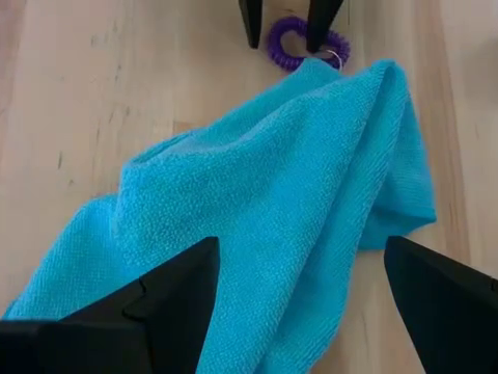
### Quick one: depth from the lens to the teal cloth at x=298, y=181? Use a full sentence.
The z-distance from the camera to the teal cloth is 16.9 centimetres.

